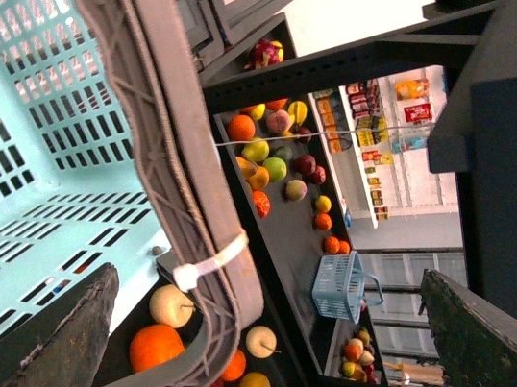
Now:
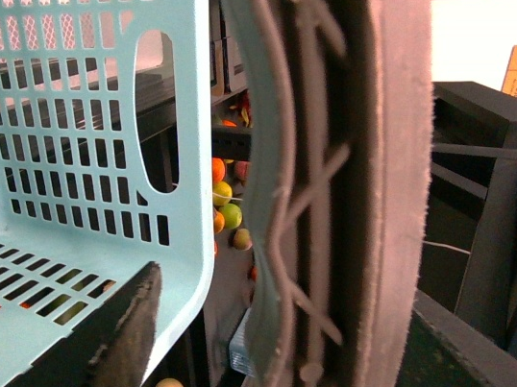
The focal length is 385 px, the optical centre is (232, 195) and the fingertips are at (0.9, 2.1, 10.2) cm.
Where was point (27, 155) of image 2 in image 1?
[53, 117]
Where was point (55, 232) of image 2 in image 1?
[91, 175]
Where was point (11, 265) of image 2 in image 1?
[66, 203]
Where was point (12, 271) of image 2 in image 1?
[68, 205]
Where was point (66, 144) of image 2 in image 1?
[77, 96]
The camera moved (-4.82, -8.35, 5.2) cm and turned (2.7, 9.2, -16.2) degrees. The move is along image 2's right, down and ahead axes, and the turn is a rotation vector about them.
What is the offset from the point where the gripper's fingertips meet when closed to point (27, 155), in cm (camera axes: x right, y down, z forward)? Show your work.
In image 1: (53, 117)
Lens distortion: small
Without the rotation = (53, 117) rotated by (-2.7, -9.2, 16.2) degrees = (5, 70)
Parallax in y = 70 - 155 = -85 px
Pixels from centre = 70 - 195 = -125 px
Depth = (focal length * move down - pixels from centre * move ahead) / parallax = (385 * (-8.35) - (-125) * 5.2) / (-85) = (-3214.75 - (-650)) / (-85) = -2564.75 / (-85) = 30.2 cm
Right of the camera: about -16.3 cm
Down from the camera: about -3.2 cm
From the fingertips = (right, down, depth) - fingertips = (-16.3, -3.2, 30.2) - (0.9, 2.1, 10.2) = (-17.2, -5.3, 20.0) cm
Between the fingers? no
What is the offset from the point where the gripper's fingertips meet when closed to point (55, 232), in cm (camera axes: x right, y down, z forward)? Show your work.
In image 1: (91, 175)
Lens distortion: small
Without the rotation = (91, 175) rotated by (-2.7, -9.2, 16.2) degrees = (27, 142)
Parallax in y = 142 - 232 = -90 px
Pixels from centre = 142 - 195 = -53 px
Depth = (focal length * move down - pixels from centre * move ahead) / parallax = (385 * (-8.35) - (-53) * 5.2) / (-90) = (-3214.75 - (-275.6)) / (-90) = -2939.15 / (-90) = 32.7 cm
Right of the camera: about -15.2 cm
Down from the camera: about 3.2 cm
From the fingertips = (right, down, depth) - fingertips = (-15.2, 3.2, 32.7) - (0.9, 2.1, 10.2) = (-16.1, 1.1, 22.5) cm
Between the fingers? no
